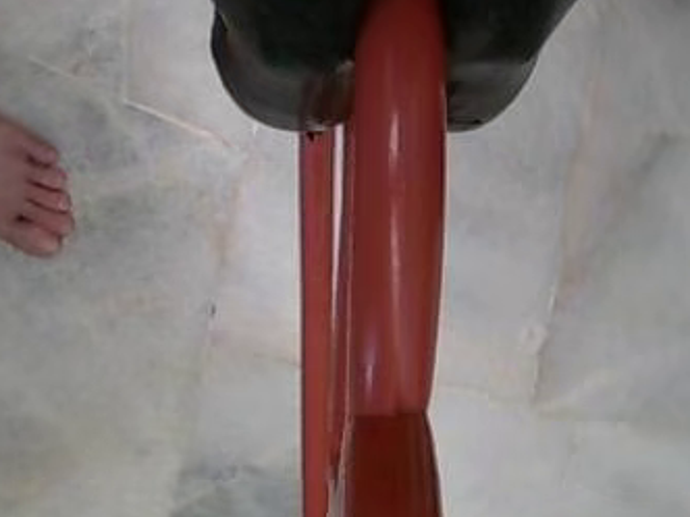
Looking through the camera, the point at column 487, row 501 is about 69.8 centimeters away.
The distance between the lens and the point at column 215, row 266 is 66.1 centimeters.
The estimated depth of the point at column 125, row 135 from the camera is 64.1 centimeters.
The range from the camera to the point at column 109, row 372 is 68.2 centimeters.
